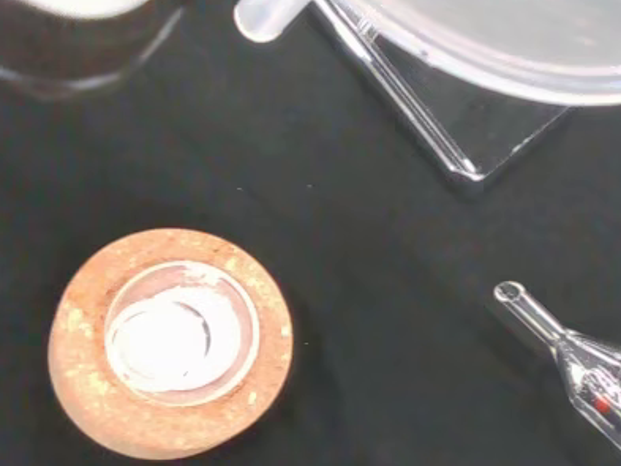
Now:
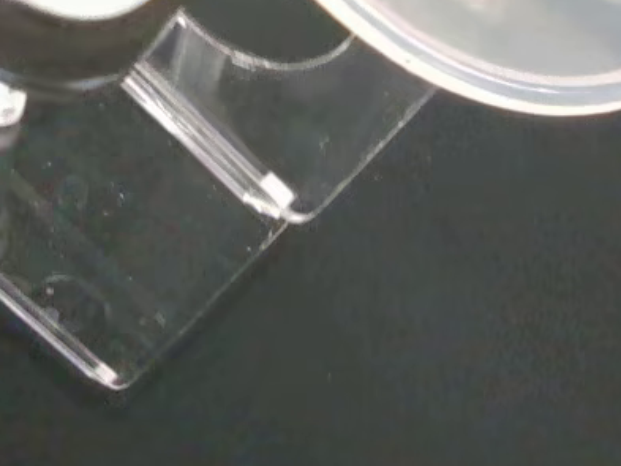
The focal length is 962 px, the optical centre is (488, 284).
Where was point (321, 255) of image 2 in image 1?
[609, 118]
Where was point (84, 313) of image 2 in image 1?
[452, 123]
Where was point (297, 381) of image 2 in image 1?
[591, 207]
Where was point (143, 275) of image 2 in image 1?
[490, 105]
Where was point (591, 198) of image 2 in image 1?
out of view
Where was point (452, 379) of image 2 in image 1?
out of view
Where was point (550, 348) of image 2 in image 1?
out of view
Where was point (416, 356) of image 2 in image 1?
out of view
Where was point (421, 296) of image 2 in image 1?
out of view
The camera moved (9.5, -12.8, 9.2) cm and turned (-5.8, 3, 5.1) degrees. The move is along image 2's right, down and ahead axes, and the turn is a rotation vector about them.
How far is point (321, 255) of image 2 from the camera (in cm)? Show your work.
In image 1: (609, 118)
Lens distortion: small
Corrected for the turn = (609, 118) rotated by (5.8, -3, -5.1) degrees = (541, 9)
Parallax in y = 9 − 255 = -246 px
Pixels from centre = 9 − 284 = -275 px
Depth = (focal length × move down − pixels from centre × move ahead) / parallax = (962 × (-12.8) − (-275) × 9.2) / (-246) = (-12313.6 − (-2530)) / (-246) = -9783.6 / (-246) = 39.8 cm
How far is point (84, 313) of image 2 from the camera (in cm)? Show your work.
In image 1: (452, 123)
Lens distortion: small
Corrected for the turn = (452, 123) rotated by (5.8, -3, -5.1) degrees = (381, 26)
Parallax in x = 381 − 84 = 297 px
Pixels from centre = 381 − 488 = -107 px
Depth = (focal length × move right − pixels from centre × move ahead) / parallax = (962 × 9.5 − (-107) × 9.2) / 297 = (9139 − (-984.4)) / 297 = 10123.4 / 297 = 34.1 cm
